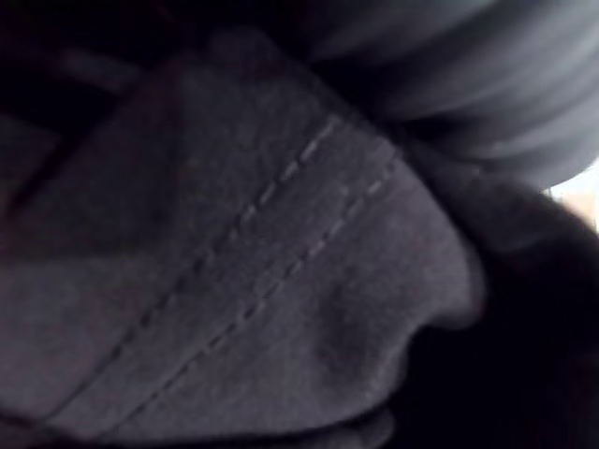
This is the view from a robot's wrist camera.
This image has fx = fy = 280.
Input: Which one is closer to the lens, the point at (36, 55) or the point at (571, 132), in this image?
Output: point at (36, 55)
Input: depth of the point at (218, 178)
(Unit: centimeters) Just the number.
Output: 5.4
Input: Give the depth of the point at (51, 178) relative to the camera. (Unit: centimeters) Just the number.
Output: 5.2
